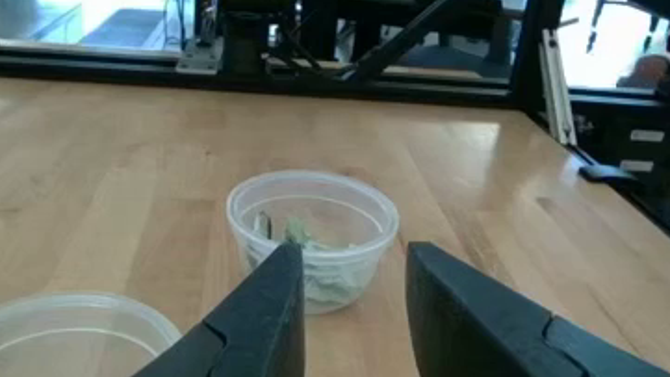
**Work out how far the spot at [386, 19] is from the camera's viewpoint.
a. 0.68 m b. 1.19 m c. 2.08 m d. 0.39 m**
b

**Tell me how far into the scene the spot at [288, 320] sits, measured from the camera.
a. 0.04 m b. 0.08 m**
b

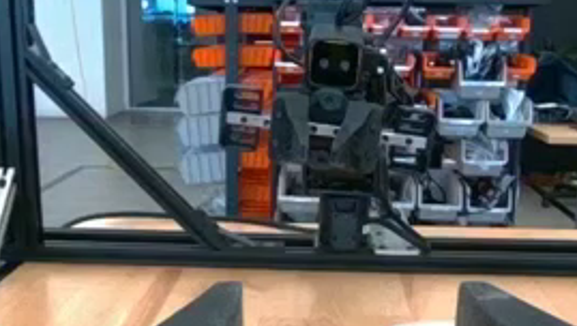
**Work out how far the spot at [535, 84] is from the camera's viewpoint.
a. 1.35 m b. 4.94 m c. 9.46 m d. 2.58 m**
d

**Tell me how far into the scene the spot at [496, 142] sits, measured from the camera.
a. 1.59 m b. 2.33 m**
b

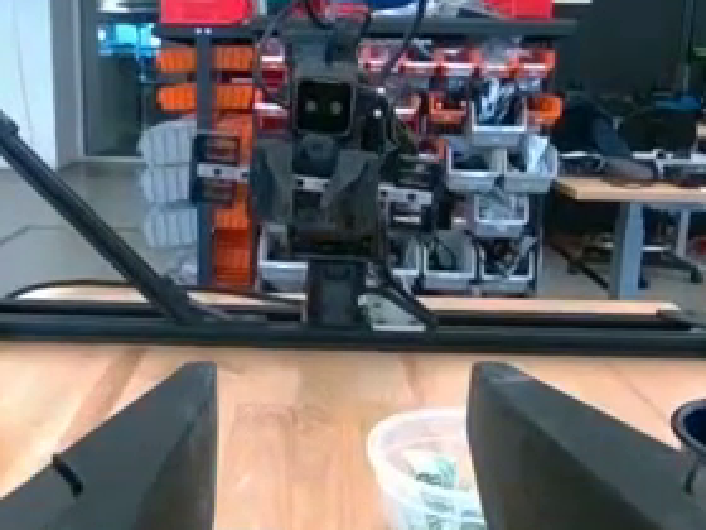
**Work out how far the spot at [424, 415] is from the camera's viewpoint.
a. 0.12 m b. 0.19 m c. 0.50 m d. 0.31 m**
c

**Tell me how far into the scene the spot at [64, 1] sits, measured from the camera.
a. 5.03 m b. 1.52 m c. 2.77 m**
a

